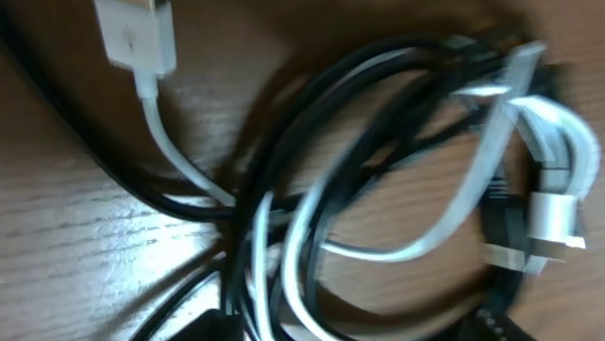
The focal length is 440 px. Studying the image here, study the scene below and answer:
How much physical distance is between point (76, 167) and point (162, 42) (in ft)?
0.126

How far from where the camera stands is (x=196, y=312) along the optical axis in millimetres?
141

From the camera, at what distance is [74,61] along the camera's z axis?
10.6 cm

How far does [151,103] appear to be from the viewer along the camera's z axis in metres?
0.113

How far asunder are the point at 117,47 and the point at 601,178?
0.623 ft

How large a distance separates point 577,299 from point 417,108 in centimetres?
16.1

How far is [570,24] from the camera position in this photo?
0.468 feet

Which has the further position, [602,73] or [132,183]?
[602,73]

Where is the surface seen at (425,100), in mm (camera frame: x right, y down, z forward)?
(35, -20, 120)

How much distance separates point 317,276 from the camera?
13.6 cm

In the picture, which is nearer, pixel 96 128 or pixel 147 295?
pixel 96 128

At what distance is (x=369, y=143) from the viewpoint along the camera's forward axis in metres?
0.120

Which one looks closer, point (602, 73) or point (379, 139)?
point (379, 139)

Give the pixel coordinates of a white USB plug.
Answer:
(132, 6)

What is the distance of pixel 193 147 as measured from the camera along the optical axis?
121 millimetres

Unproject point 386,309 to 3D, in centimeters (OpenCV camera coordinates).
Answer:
(3.3, 5.4, 16.6)

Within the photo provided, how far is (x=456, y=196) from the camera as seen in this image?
0.508ft

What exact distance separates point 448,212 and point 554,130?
46 mm
